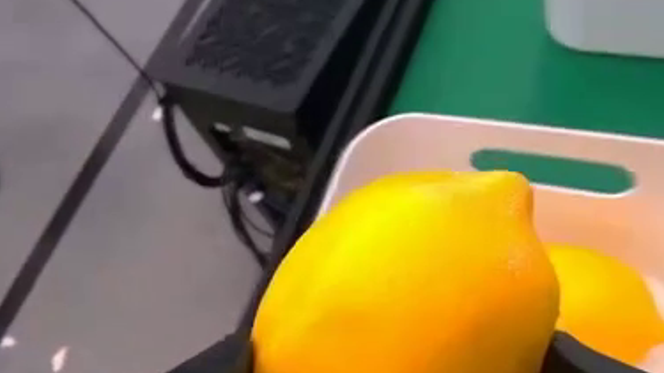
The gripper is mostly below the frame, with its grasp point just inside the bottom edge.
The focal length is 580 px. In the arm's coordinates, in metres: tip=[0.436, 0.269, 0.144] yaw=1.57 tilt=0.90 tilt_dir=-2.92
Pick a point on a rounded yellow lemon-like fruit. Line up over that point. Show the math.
Rounded yellow lemon-like fruit: pixel (404, 329)
Where the gripper would land: (395, 369)
Gap right in the image ≈ 0.006 m
Gap up in the image ≈ -0.003 m
Image right, in the arm's axes = (cos(yaw), sin(yaw)) = (cos(1.57), sin(1.57)) = (0.001, 1.000)
Image up, in the arm's axes = (-sin(yaw), cos(yaw)) = (-1.000, 0.001)
Move = gap right × image right + gap up × image up = 0.006 × (0.001, 1.000) + (-0.003) × (-1.000, 0.001) = (0.003, 0.006) m
Target = tip + move = (0.436, 0.269) + (0.003, 0.006) = (0.439, 0.275) m
Distance to move = √(0.003² + 0.006²) = 0.007 m
Lined up already (within 0.02 m)? 0.007 < 0.02, so yes
